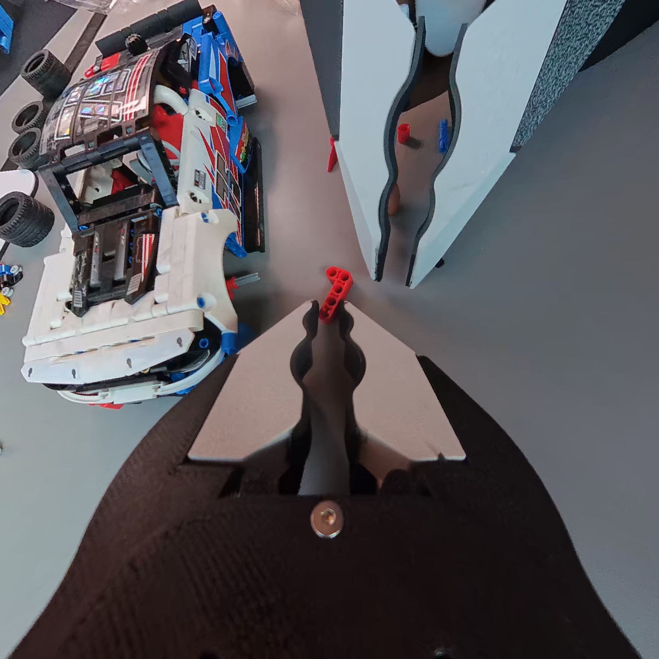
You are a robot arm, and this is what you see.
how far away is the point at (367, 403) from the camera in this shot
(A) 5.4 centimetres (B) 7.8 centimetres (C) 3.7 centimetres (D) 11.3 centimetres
B
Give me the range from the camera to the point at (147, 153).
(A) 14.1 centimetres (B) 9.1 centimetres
A
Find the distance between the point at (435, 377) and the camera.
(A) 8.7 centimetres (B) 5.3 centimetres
A
